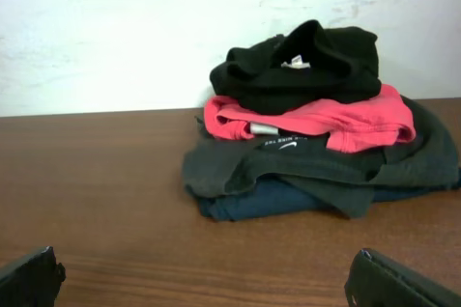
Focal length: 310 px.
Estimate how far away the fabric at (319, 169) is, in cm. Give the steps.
Real size ≈ 27.1 cm
Edge pixels: (198, 195), (452, 141)
Size in the image = √((452 - 198)² + (195 - 141)²) = 260 px
Depth = focal length · real size / size in the image = 310 · 27.1 / 260 = 32.3 cm
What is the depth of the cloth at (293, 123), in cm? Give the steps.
Real size ≈ 21.4 cm
Edge pixels: (206, 129), (412, 116)
Size in the image = √((412 - 206)² + (129 - 116)²) = 206 px
Depth = focal length · real size / size in the image = 310 · 21.4 / 206 = 32.2 cm
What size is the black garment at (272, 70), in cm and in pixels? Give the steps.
Real size ≈ 21.4 cm
Edge pixels: (211, 80), (377, 54)
Size in the image = √((377 - 211)² + (80 - 54)²) = 168 px
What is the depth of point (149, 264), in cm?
31.2
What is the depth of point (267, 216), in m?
0.351
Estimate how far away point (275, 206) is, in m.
0.337
